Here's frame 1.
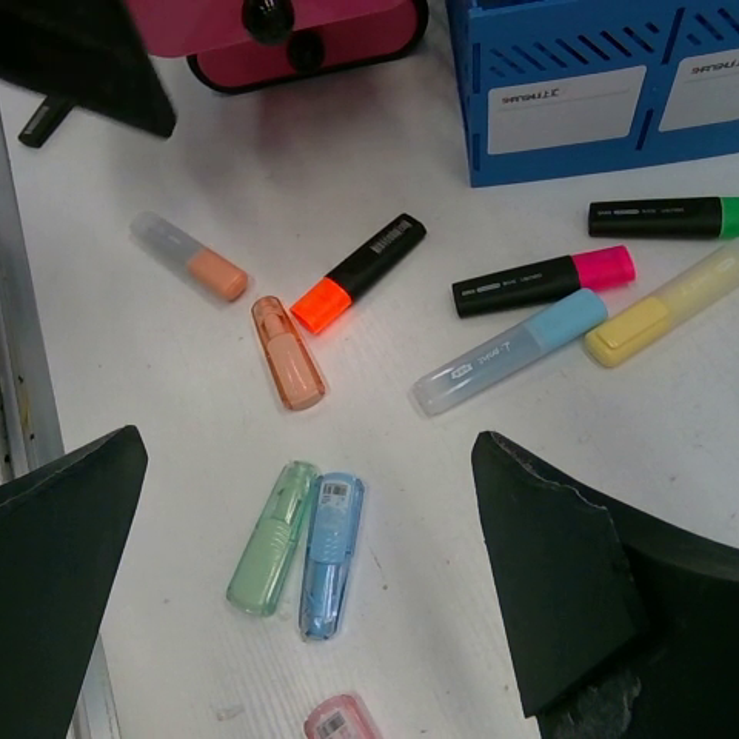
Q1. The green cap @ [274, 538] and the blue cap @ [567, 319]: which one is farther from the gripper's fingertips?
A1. the blue cap

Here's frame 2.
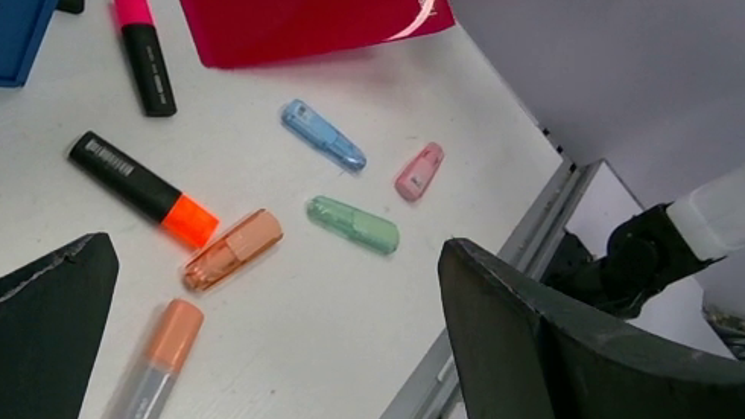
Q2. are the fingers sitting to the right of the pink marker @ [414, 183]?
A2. no

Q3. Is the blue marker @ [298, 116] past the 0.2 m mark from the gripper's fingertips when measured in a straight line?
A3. yes

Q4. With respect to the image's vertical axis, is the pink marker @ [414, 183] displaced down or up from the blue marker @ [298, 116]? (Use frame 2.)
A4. down

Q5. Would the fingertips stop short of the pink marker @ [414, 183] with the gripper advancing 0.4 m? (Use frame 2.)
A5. no

